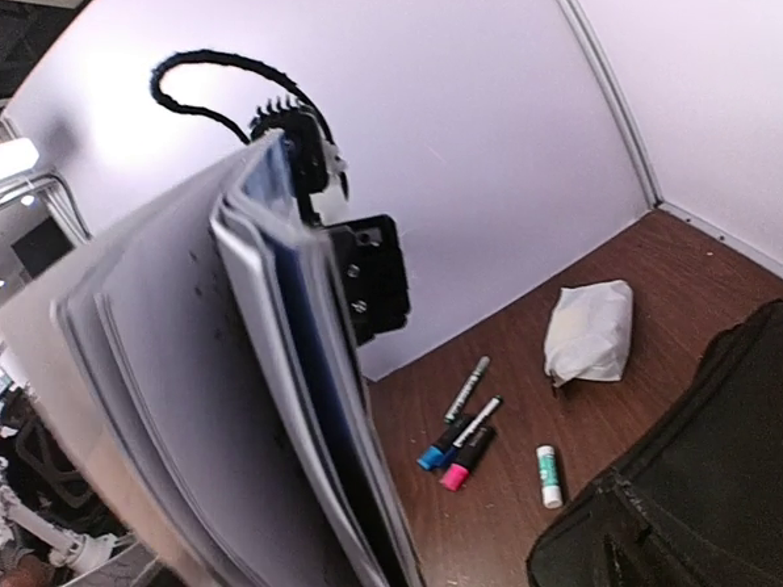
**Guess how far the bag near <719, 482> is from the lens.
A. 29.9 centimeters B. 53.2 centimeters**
A. 29.9 centimeters

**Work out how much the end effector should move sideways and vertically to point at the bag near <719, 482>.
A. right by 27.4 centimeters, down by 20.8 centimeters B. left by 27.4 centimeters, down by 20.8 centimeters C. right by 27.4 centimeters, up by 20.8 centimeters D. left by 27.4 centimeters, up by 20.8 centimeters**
A. right by 27.4 centimeters, down by 20.8 centimeters

